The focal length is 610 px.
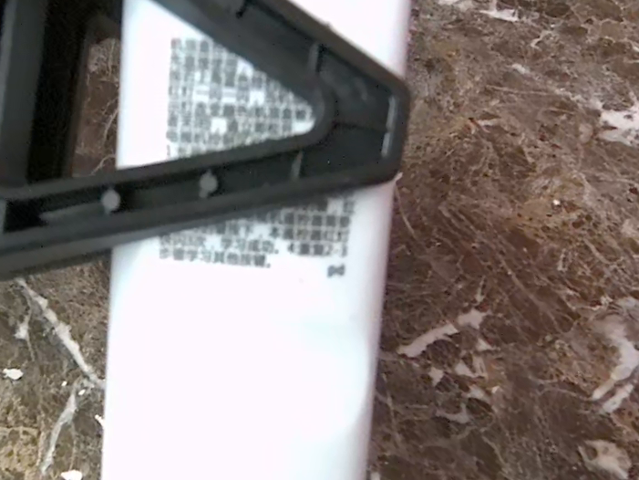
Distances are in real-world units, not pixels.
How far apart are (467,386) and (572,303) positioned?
58mm

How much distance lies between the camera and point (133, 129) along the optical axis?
97 millimetres

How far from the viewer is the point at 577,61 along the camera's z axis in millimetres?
357

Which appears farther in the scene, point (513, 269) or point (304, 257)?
point (513, 269)

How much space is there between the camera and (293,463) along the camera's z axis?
96 mm

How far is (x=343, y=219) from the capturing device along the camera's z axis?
10.0 centimetres

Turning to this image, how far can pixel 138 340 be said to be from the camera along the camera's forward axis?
94 mm

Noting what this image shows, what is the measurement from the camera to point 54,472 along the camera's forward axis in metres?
0.224

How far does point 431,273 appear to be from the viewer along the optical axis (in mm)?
282

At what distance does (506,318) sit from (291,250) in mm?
192

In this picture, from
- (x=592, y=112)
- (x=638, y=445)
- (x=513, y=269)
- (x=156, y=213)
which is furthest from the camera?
(x=592, y=112)

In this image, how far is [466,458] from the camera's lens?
23.6 centimetres

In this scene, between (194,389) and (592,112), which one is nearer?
(194,389)

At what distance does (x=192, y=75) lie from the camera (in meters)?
0.098

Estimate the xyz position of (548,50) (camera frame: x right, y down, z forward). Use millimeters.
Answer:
(114, -90, 361)

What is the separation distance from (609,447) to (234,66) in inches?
8.22

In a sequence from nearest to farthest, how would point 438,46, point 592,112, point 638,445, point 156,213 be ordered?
point 156,213 → point 638,445 → point 592,112 → point 438,46

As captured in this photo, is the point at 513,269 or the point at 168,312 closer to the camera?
the point at 168,312

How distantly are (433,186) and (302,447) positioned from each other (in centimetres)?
22.6

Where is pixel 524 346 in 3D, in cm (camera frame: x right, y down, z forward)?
(7.9, 4.2, 26.3)

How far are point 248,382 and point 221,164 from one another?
0.105 ft

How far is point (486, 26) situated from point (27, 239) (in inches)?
13.11

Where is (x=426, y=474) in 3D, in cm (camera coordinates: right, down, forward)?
(3.7, 8.2, 23.2)
